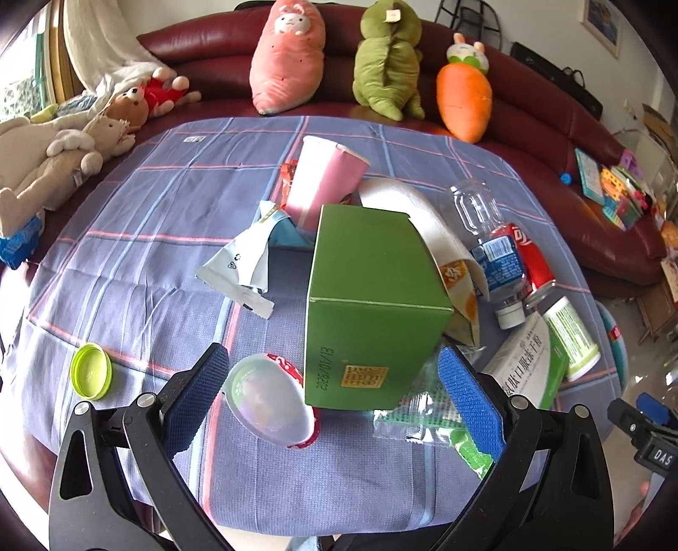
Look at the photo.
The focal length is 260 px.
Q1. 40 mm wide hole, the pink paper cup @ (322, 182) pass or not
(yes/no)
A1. no

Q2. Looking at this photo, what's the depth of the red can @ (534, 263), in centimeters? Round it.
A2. 22 cm

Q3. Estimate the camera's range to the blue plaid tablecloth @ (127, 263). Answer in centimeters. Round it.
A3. 23 cm

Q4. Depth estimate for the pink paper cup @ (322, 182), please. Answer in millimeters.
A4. 228 mm

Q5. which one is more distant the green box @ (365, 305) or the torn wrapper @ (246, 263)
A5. the torn wrapper

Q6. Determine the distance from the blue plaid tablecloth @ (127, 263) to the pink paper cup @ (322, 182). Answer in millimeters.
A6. 239 mm

